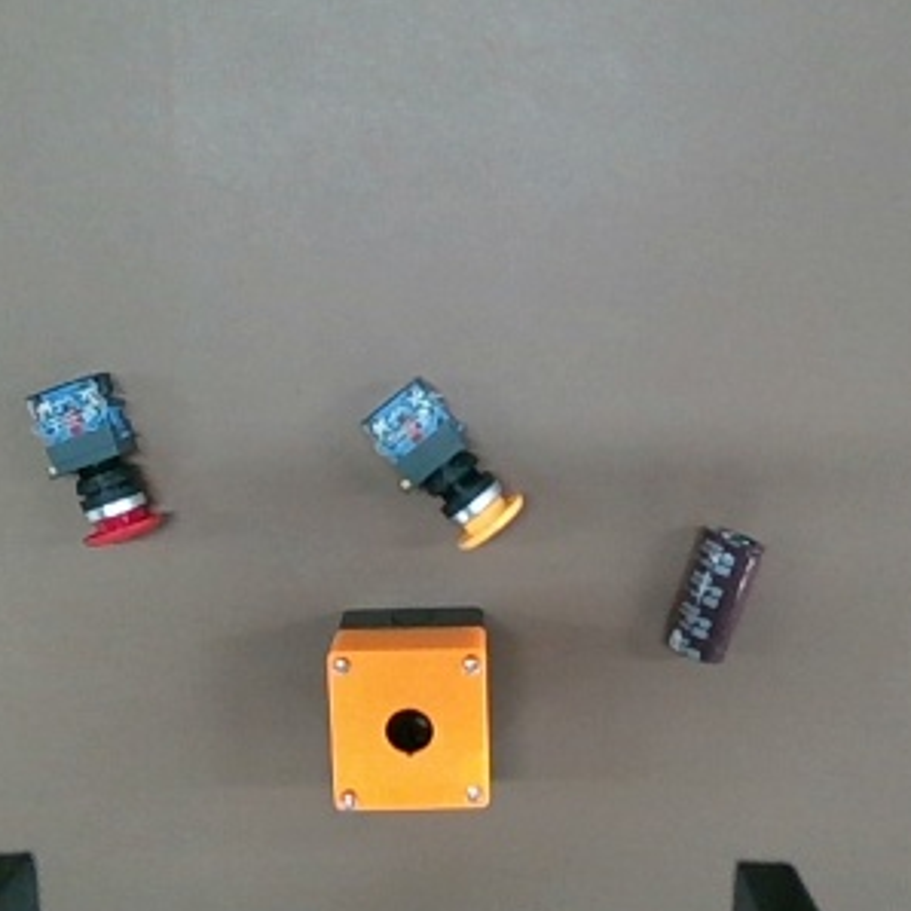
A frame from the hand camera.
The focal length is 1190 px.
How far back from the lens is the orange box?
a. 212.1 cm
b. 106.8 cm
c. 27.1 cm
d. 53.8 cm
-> d
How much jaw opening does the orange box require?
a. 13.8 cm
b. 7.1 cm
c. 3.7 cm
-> b
